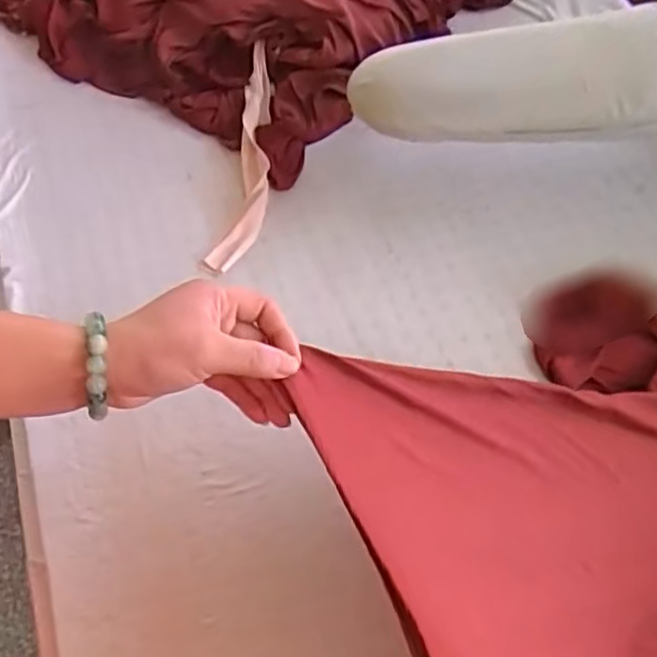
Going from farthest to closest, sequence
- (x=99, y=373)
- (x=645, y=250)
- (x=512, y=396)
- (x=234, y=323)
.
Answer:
(x=645, y=250) → (x=512, y=396) → (x=234, y=323) → (x=99, y=373)

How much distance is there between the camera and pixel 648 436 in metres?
0.610

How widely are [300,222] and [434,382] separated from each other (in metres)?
0.285

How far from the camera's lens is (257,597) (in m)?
0.535

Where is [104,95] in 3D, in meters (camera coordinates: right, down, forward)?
(-0.282, -0.292, 0.830)

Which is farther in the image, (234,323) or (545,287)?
(545,287)

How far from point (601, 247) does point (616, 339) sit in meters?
0.120

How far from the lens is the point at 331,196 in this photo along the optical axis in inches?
29.92

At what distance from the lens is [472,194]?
777 millimetres

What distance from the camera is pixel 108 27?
851mm

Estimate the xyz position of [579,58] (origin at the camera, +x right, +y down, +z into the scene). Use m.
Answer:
(0.238, -0.260, 0.694)

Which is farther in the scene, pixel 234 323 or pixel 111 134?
pixel 111 134

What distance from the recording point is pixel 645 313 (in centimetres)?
67.0

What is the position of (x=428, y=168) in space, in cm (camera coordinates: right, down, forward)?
(11.0, -17.9, 78.8)

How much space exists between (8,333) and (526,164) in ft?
2.012

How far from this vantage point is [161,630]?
0.513m

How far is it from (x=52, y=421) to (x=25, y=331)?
22.7cm

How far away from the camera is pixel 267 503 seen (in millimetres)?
574

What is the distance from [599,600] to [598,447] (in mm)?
118

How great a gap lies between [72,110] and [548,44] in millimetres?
548

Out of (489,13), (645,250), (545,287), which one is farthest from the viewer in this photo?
(489,13)

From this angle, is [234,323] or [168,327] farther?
[234,323]

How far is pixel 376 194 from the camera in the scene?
771 mm
